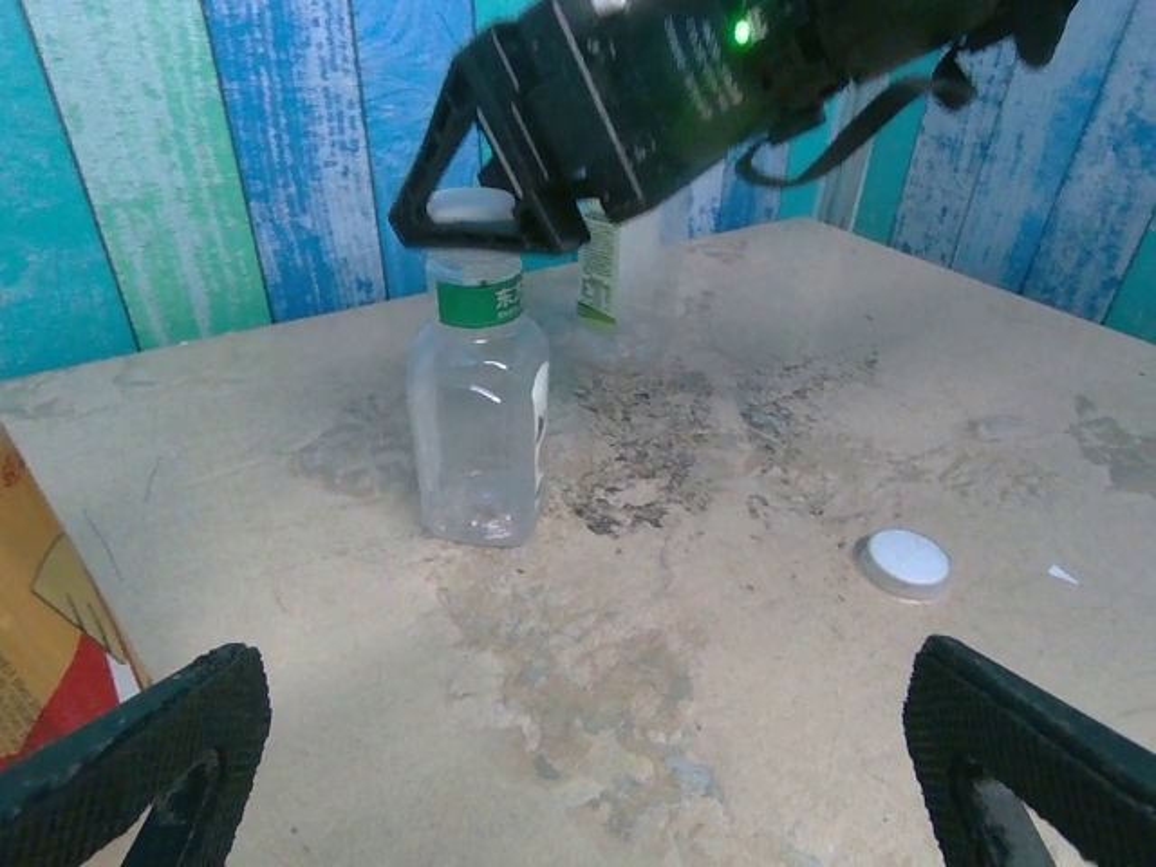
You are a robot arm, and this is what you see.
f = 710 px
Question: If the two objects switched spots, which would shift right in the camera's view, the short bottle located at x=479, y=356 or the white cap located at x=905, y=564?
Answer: The short bottle

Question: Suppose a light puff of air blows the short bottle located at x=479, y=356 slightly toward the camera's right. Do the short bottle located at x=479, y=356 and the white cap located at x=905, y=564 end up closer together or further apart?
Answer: Closer together

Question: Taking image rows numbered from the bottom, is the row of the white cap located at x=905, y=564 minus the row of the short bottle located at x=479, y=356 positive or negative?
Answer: Negative

